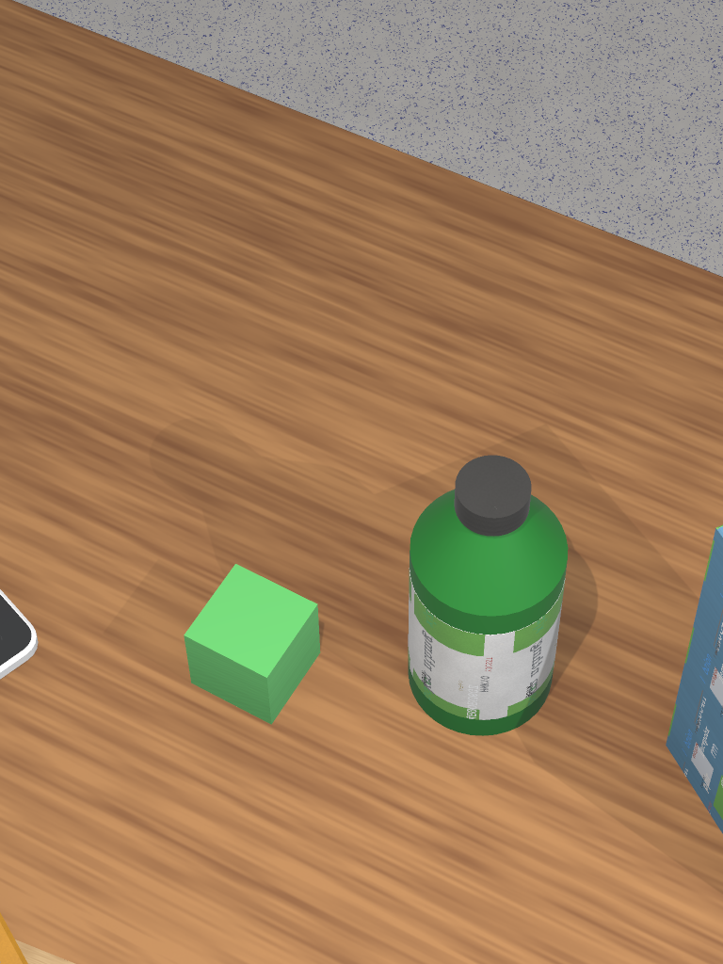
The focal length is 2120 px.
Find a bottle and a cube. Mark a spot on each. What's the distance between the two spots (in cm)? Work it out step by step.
Bottle: pixel (485, 600), depth ≈ 84.7 cm
Cube: pixel (253, 643), depth ≈ 91.4 cm
Difference in the image plane ≈ 9.9 cm
Depth difference = 91.4 - 84.7 = 6.7 cm
Straight-line distance = sqrt(difference in the image plane^2 + depth difference^2) = sqrt(9.9^2 + 6.7^2) = 12.0 cm
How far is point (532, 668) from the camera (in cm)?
89.9
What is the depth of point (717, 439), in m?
1.02
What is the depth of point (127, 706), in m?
0.94
